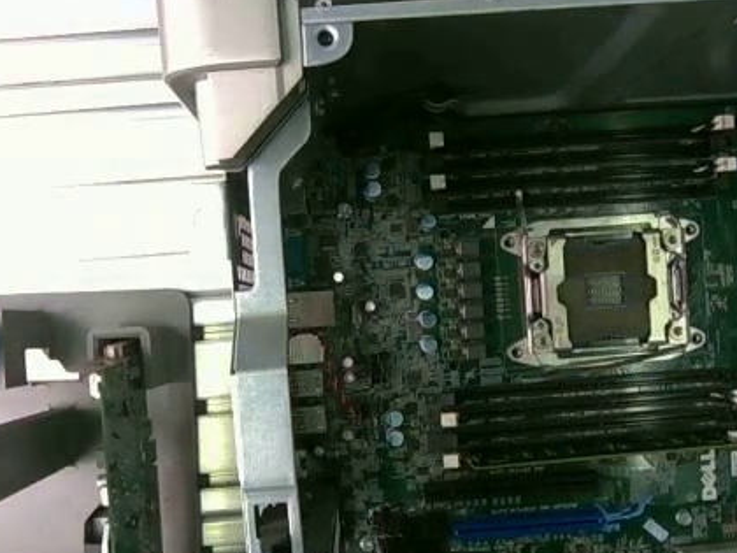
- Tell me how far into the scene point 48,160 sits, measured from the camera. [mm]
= 373
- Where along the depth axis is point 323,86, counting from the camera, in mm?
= 284
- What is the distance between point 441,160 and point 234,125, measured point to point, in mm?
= 156
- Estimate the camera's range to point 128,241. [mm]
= 371
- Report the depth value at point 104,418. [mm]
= 282
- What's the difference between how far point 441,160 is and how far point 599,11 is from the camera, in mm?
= 125
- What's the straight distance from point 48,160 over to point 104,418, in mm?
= 163
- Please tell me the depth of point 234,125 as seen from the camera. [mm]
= 208
